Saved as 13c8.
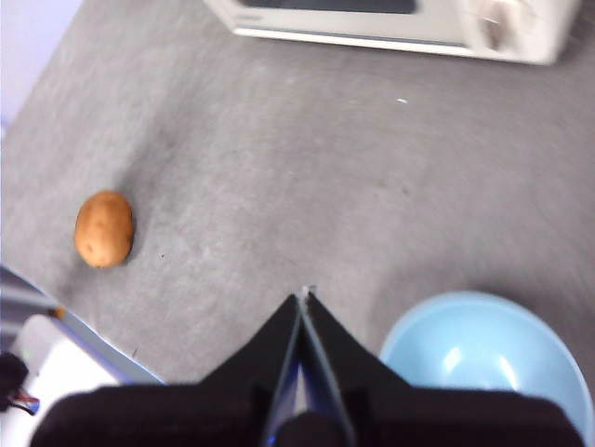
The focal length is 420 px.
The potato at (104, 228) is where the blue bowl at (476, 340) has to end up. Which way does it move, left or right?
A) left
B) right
A
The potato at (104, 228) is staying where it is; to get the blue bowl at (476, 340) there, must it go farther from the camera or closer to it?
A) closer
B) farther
B
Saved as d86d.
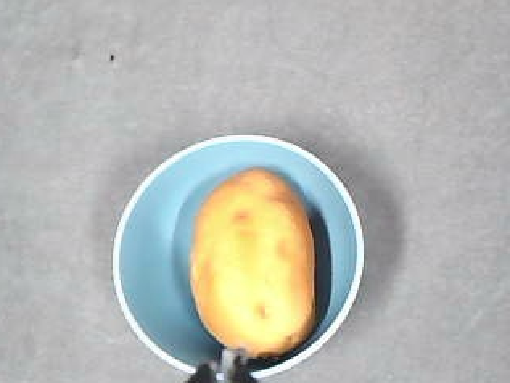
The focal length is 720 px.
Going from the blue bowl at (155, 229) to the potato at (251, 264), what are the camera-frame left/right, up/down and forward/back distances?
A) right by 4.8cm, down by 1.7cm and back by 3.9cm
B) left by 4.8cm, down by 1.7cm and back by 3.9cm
A
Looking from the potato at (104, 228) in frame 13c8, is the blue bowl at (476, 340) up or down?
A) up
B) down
B
